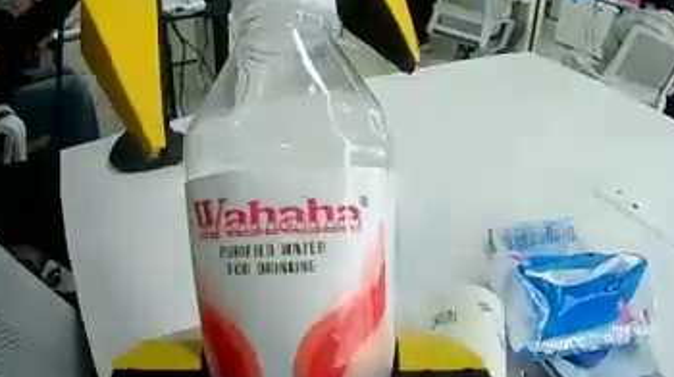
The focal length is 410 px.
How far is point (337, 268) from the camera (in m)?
0.080
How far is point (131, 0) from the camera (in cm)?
9.5
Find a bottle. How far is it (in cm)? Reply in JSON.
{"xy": [289, 204], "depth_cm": 8.0}
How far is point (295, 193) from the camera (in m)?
0.081
